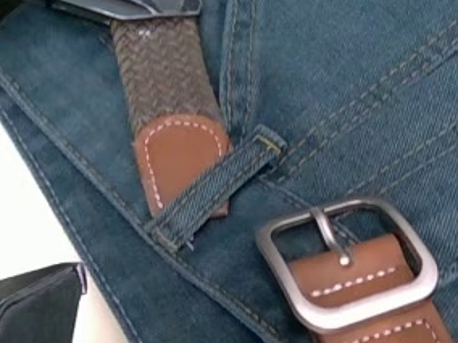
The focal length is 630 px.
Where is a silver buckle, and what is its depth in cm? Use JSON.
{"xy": [318, 319], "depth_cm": 15.5}
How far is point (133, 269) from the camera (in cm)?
19.7
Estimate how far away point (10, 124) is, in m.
0.23
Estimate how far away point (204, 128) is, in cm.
20.2
